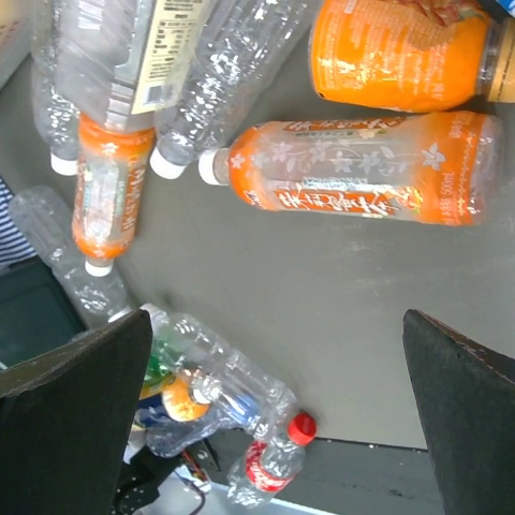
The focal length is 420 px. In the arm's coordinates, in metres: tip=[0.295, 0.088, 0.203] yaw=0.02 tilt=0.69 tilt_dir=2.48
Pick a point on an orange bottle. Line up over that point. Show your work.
Orange bottle: at (412, 56)
Spot straight below the gripper: (400, 212)
Error right in the image: about -0.003 m
Error up in the image: about 0.084 m
Image right, in the arm's axes = (cos(yaw), sin(yaw)) = (cos(0.02), sin(0.02)) = (1.000, 0.020)
Image up, in the arm's axes = (-sin(yaw), cos(yaw)) = (-0.020, 1.000)
Move = error right * image right + error up * image up = -0.003 * (1.000, 0.020) + 0.084 * (-0.020, 1.000) = (-0.005, 0.084) m
Goal = tip + move = (0.295, 0.088) + (-0.005, 0.084) = (0.290, 0.172) m
Distance to move = sqrt((-0.005)^2 + 0.084^2) = 0.084 m
Lined up before moving (within 0.02 m)? 0.084 >= 0.02, so no
